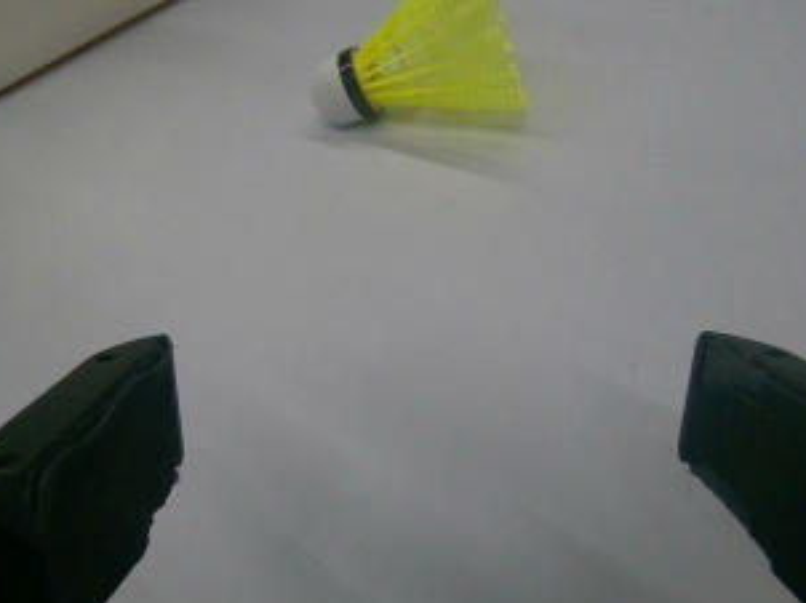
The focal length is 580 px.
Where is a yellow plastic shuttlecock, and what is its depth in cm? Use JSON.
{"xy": [433, 60], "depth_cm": 20.8}
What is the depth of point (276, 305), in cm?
18.0
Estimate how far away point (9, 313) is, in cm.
19.8
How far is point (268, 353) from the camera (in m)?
0.168
